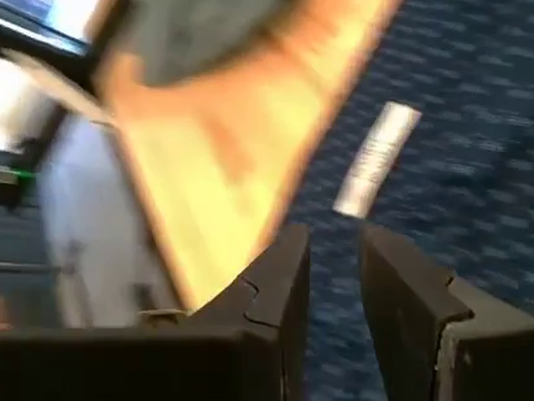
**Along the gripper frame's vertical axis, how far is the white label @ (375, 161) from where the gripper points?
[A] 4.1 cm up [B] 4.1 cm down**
[B] 4.1 cm down

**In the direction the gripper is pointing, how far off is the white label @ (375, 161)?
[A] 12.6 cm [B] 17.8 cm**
[B] 17.8 cm

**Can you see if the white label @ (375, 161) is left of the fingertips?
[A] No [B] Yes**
[A] No

